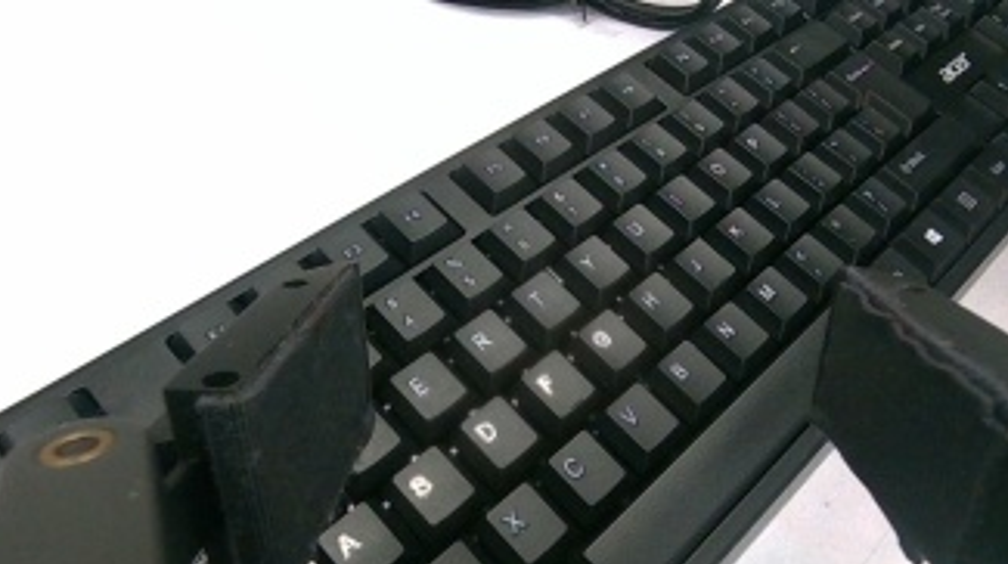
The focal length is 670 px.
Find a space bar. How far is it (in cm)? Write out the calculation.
Position in the image: (671, 519)
Opposite edges: (692, 445), (740, 493)
Span in pixels = √((740 − 692)² + (493 − 445)²) = 68 px
Physical span ≈ 1.5 cm
Distance = focal length × physical span / span in pixels = 670 × 1.5 / 68 = 14.8 cm
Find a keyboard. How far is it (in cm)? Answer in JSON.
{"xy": [600, 264], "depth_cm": 17.7}
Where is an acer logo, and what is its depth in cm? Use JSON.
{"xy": [956, 66], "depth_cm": 25.3}
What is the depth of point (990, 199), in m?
0.215
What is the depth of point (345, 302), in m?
0.100
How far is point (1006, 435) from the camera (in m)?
0.073
